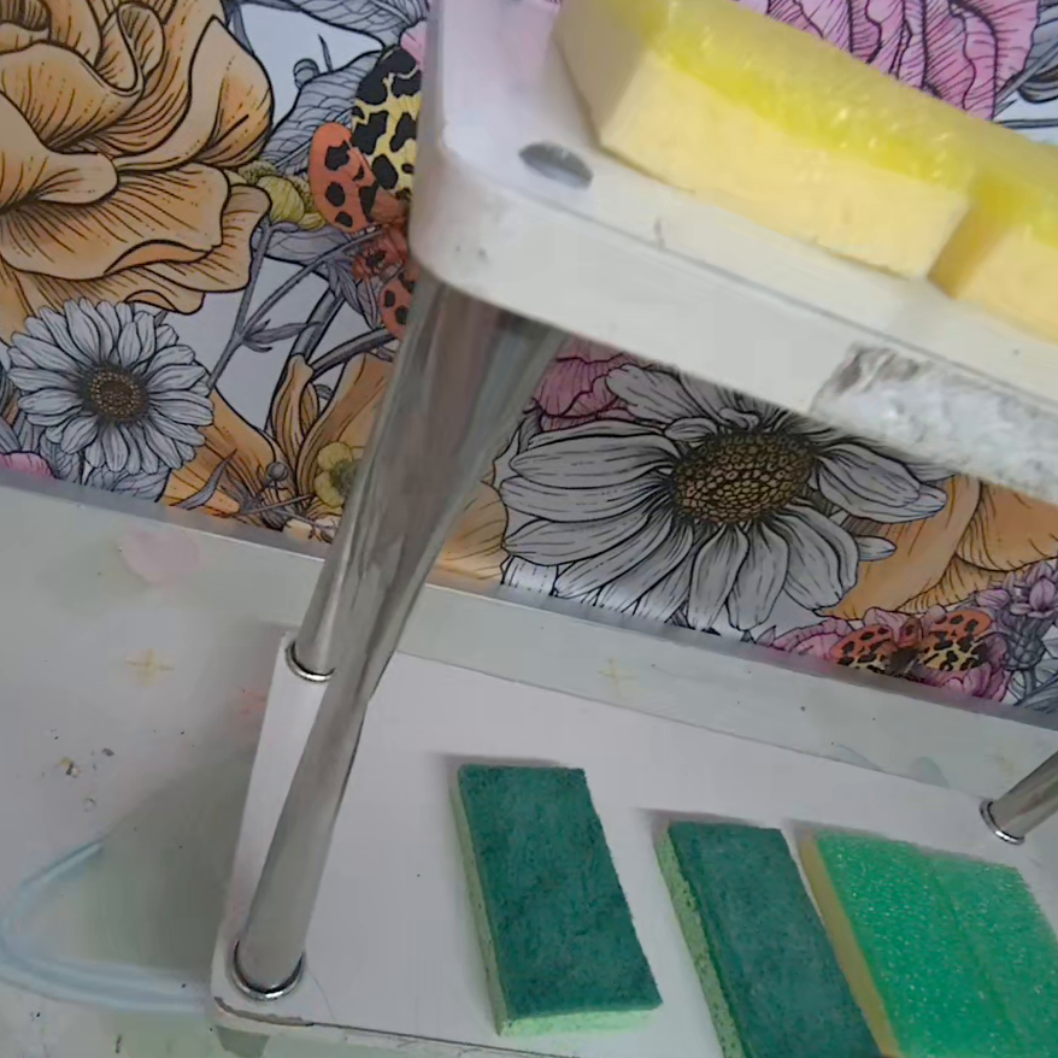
If a torch held at the camera lights two identical objects, which ends up lit more weakly, the yellow sponge at pixel (736, 107) or the green sponge at pixel (568, 975)? The green sponge
When painting this scene from back to front, would the yellow sponge at pixel (736, 107) be painted after the green sponge at pixel (568, 975)? Yes
